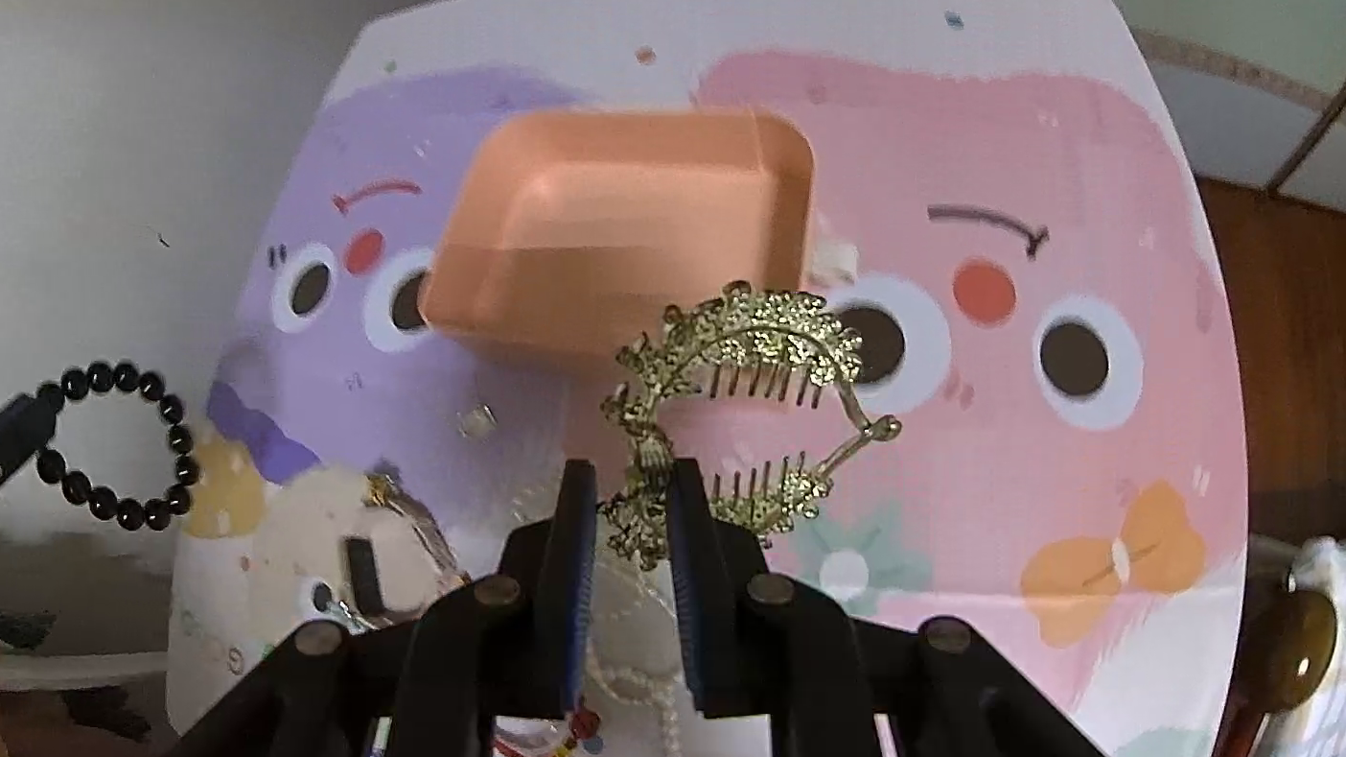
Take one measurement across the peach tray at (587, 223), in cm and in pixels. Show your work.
True span ≈ 18.2 cm
Edge pixels: (441, 241), (804, 239)
Span in the image = √((804 − 441)² + (241 − 239)²) = 363 px
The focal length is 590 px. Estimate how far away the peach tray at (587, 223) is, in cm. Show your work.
Distance = focal length × true span ÷ span in the image = 590 × 18.2 ÷ 363 = 29.6 cm
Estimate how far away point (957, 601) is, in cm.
20.0
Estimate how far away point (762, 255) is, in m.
0.282
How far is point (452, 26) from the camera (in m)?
0.433
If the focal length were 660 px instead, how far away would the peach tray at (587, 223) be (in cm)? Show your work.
Distance = focal length × true span ÷ span in the image = 660 × 18.2 ÷ 363 = 33.1 cm
